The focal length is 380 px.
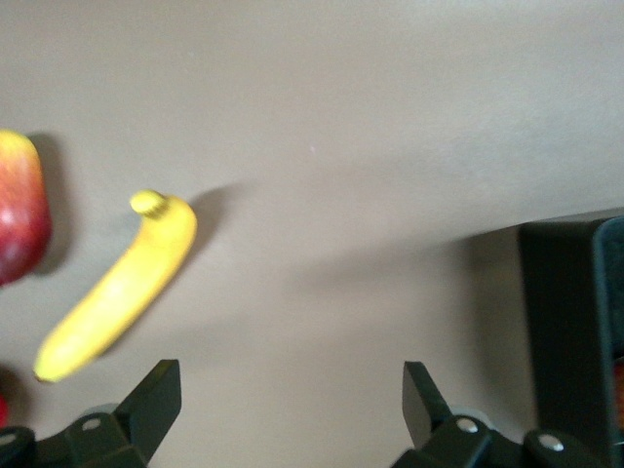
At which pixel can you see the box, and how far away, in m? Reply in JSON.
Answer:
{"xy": [575, 322], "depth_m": 0.272}

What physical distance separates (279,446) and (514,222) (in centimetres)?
29.6

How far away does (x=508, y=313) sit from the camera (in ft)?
1.127

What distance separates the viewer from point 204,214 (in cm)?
32.9

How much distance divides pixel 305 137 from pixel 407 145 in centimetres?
8.8

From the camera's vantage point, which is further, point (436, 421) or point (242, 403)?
point (242, 403)

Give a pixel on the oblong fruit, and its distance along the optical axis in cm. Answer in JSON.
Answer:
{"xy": [19, 219], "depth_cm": 28.1}

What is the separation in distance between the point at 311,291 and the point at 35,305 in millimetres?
246

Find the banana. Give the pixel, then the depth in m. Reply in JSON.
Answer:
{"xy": [121, 287], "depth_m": 0.298}

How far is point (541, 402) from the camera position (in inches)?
13.44

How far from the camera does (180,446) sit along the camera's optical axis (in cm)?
34.7

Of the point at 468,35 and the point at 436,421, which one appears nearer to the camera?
the point at 436,421

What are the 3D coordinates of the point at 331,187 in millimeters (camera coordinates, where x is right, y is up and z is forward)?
(15, 44, 329)

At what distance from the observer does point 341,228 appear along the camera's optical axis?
332 millimetres

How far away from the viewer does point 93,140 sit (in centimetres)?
32.1

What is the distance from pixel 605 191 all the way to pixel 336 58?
266 mm

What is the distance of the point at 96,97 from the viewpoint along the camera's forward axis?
318 millimetres

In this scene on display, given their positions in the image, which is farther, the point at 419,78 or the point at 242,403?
the point at 242,403

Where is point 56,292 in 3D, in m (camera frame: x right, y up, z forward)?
(-0.230, -0.048, 0.332)

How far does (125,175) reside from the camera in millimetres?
325
